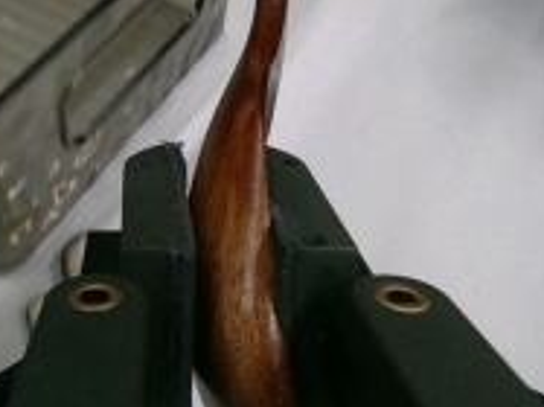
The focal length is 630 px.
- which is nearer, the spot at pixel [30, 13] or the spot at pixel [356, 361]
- the spot at pixel [356, 361]
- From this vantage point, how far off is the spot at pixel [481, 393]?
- 2.4in
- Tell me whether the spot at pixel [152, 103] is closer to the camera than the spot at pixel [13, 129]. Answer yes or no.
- no
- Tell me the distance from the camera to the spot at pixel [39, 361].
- 2.3in
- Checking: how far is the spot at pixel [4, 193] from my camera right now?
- 6.4in
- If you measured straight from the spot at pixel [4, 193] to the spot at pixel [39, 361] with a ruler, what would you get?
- 4.6in
